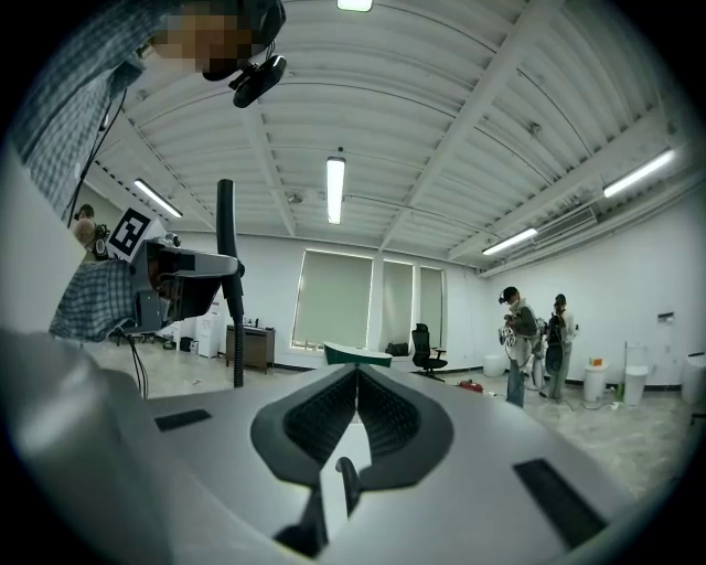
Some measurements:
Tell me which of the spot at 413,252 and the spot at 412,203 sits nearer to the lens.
The spot at 412,203.
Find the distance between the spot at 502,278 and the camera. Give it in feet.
12 ft.
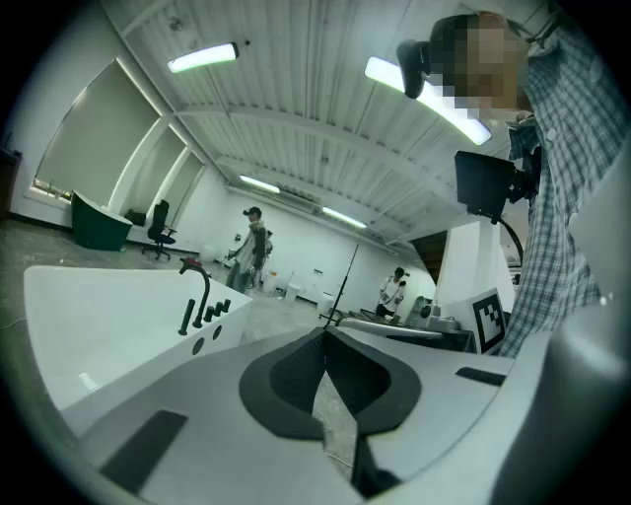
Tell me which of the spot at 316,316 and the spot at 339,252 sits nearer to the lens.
The spot at 316,316.
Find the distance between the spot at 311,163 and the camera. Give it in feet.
9 ft.
